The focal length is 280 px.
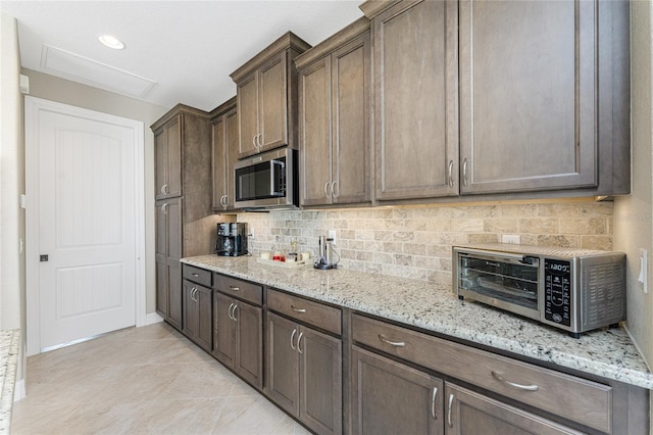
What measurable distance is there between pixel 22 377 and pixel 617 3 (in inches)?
162

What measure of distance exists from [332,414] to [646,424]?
1.25m

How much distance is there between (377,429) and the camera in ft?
4.44

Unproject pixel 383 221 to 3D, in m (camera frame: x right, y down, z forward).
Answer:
(0.42, 0.03, 2.09)

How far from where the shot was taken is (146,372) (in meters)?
2.51

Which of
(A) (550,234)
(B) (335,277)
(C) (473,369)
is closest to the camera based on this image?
(C) (473,369)

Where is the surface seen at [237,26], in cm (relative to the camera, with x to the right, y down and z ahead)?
(-67, -144, 212)

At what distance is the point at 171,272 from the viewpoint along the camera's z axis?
10.8ft

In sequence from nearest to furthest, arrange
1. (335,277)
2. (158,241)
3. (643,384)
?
1. (643,384)
2. (335,277)
3. (158,241)

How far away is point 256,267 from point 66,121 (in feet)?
8.81

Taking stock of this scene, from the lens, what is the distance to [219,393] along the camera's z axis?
2.19 m

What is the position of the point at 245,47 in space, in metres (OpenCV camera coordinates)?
(-0.69, -1.44, 2.39)

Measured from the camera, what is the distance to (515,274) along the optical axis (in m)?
1.17

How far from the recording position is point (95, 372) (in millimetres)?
2508

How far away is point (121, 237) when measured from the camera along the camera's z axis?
3.40m

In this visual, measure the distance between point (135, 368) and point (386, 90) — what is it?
10.3 ft

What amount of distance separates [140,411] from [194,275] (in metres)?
1.15

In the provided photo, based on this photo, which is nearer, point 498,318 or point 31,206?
point 498,318

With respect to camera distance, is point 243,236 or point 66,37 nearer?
point 66,37

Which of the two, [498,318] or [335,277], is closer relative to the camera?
[498,318]

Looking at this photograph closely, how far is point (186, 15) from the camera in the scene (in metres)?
2.02

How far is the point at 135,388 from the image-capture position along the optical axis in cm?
227

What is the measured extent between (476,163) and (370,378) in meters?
1.15
